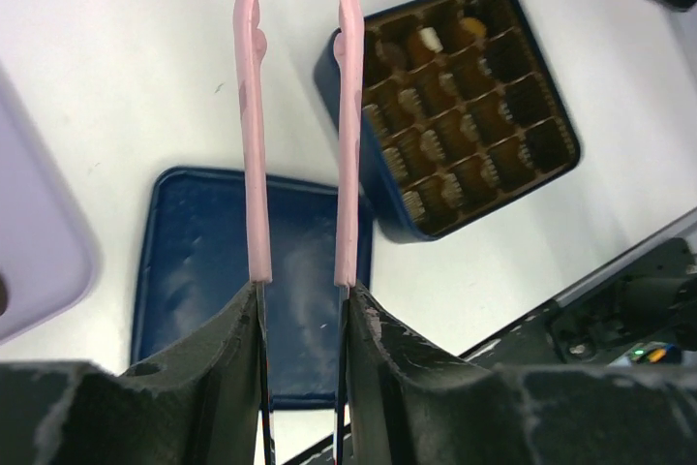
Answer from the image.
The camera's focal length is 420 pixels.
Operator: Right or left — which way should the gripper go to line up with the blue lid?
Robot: left
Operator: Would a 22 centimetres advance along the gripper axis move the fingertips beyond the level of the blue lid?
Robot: yes
